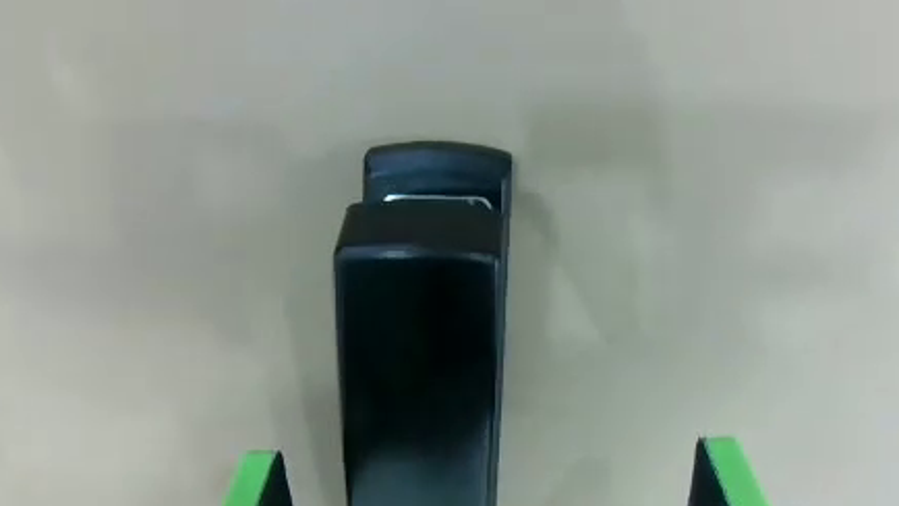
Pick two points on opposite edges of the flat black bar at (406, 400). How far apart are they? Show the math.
Physical size ~ 2.7 cm
Edges: (340, 398), (499, 405)
Size in pixels = sqrt((499 - 340)**2 + (405 - 398)**2) = 159 px
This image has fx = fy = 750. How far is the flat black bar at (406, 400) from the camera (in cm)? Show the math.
Depth = focal length * physical size / size in pixels = 750 * 2.7 / 159 = 12.7 cm
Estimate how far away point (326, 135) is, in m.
0.164
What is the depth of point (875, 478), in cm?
18.2
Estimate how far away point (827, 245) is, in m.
0.168
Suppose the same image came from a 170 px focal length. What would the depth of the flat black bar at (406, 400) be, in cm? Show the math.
Depth = focal length * physical size / size in pixels = 170 * 2.7 / 159 = 2.9 cm
